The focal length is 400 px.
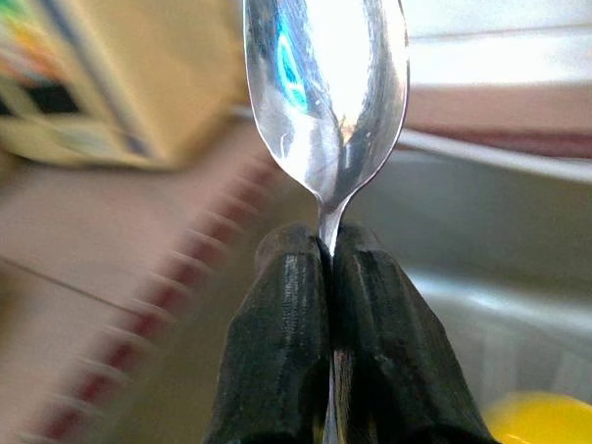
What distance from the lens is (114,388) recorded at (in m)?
0.212

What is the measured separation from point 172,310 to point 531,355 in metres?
0.269

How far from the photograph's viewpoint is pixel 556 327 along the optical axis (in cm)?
30.5

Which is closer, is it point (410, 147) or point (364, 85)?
point (364, 85)

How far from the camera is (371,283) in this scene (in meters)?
0.069

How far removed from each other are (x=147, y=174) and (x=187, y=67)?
9.7 cm

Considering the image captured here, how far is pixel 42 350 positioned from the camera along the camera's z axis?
0.219 metres

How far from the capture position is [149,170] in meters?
0.343

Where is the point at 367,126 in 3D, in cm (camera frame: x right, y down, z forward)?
(1.7, -2.3, 9.7)

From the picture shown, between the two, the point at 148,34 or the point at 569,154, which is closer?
the point at 569,154

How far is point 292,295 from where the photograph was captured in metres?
0.066

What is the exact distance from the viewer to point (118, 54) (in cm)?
25.9

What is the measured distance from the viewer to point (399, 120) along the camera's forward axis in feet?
0.311

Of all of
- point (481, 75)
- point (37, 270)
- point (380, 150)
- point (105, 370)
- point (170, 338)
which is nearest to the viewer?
point (380, 150)

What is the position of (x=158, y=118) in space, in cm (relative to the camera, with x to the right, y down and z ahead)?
(-10.5, -7.9, 29.6)

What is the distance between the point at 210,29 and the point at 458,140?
0.785ft

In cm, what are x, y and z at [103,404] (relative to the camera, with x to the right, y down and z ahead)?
(-10.3, 9.7, 20.6)

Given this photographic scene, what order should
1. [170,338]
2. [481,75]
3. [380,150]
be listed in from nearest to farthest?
1. [380,150]
2. [170,338]
3. [481,75]

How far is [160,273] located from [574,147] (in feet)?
0.899

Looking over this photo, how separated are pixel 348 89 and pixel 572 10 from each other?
258 mm

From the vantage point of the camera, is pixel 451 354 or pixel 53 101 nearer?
pixel 451 354

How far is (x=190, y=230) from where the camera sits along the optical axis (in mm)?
270

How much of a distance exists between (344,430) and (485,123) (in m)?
0.278
